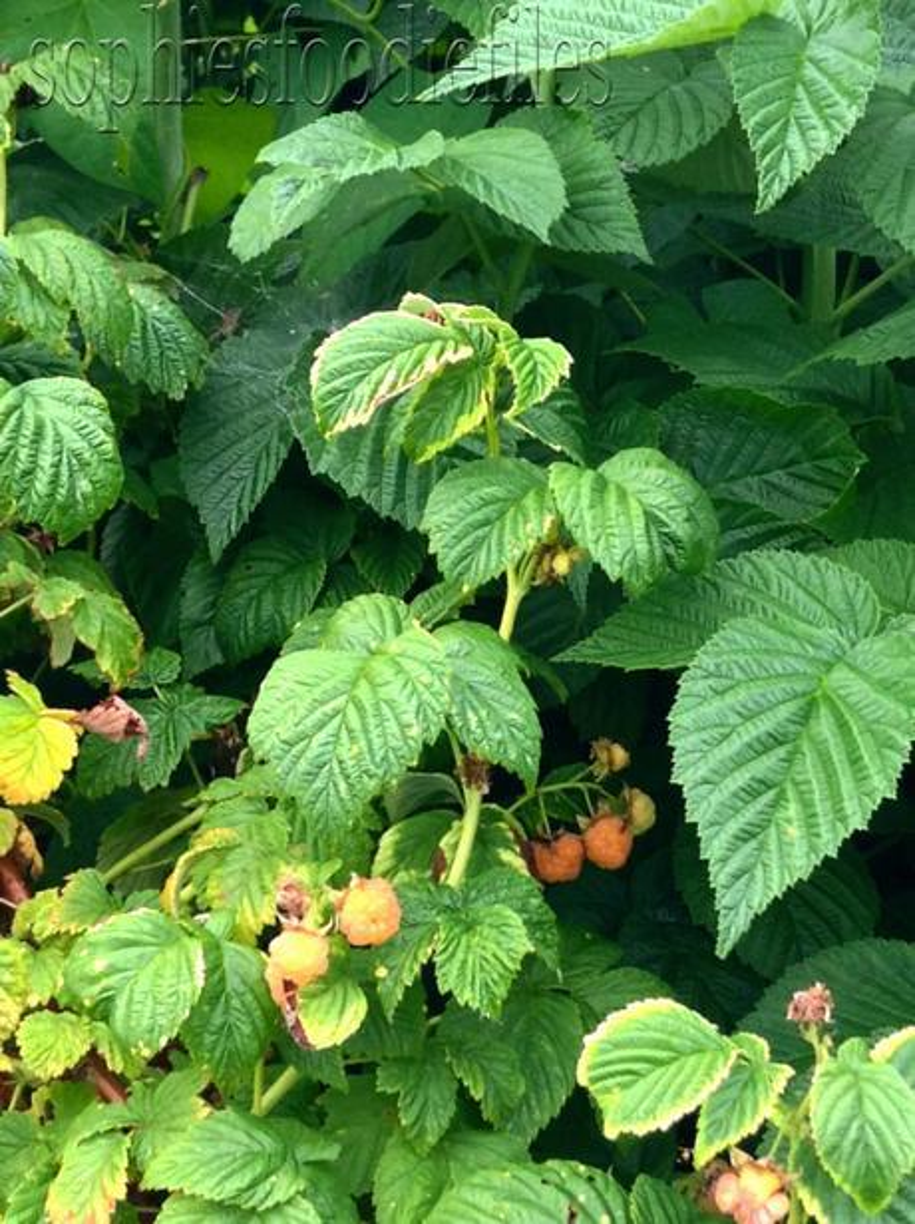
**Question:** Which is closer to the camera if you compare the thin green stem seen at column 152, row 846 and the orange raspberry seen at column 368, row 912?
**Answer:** orange raspberry

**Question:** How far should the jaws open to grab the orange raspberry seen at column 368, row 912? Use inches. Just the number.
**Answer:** 0.7

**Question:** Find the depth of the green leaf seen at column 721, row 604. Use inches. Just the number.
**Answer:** 31.8

